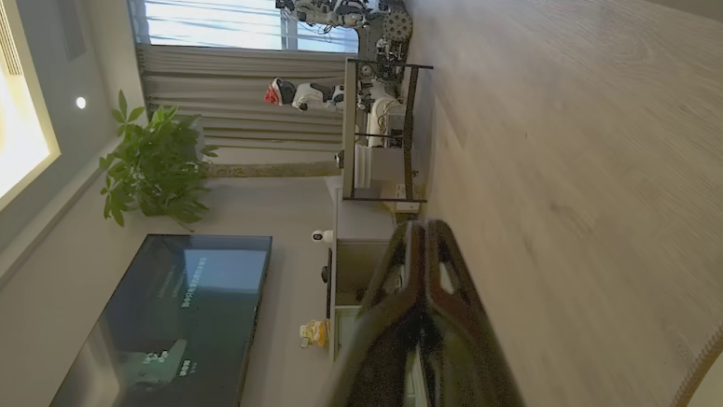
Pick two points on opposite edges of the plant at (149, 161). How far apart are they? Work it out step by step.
Real size: about 76.4 cm
Edges: (102, 156), (206, 168)
Size in the image = sqrt((206 - 102)^2 + (168 - 156)^2) = 105 px
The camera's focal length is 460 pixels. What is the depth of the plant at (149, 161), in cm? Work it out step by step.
Distance = focal length * real size / size in the image = 460 * 76.4 / 105 = 334.7 cm
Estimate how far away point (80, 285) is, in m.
2.673
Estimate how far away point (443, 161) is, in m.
2.174
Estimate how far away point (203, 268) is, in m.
2.713
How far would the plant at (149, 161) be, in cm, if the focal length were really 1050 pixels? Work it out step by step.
Distance = focal length * real size / size in the image = 1050 * 76.4 / 105 = 764.0 cm
